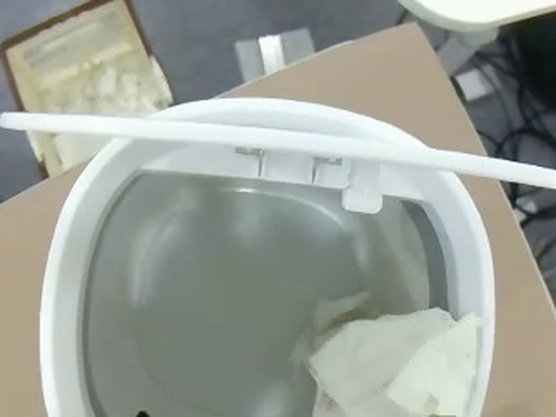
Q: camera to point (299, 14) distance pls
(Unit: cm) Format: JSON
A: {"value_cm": 124.3}
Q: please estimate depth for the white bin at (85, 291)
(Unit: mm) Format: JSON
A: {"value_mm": 177}
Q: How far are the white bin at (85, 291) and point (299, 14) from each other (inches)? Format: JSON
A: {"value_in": 45.6}
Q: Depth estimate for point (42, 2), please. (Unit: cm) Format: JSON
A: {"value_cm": 119.4}
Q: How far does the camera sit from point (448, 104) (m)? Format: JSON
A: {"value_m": 0.322}
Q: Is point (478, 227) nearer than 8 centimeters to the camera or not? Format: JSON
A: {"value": false}
